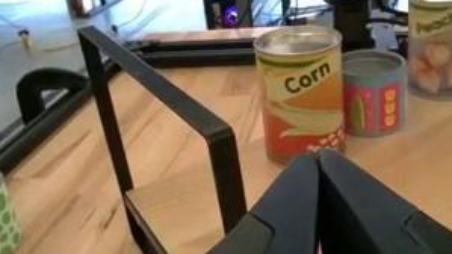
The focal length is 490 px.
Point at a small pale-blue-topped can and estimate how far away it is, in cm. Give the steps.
Location: (372, 92)
Edge pixels: (374, 50), (374, 136)
Size in the image = 136 - 50 = 86 px
Real size ~ 7.9 cm
Distance from the camera = focal length * real size / size in the image = 490 * 7.9 / 86 = 45.0 cm
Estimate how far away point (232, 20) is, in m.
2.529
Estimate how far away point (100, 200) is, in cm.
45.4
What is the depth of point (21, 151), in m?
0.538
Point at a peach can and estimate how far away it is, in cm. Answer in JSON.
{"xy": [445, 37], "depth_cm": 44.8}
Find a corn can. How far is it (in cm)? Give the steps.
Location: (297, 92)
Edge pixels: (260, 97), (342, 92)
Size in the image = sqrt((342 - 260)**2 + (97 - 92)**2) = 82 px
Real size ~ 6.3 cm
Distance from the camera = focal length * real size / size in the image = 490 * 6.3 / 82 = 37.6 cm
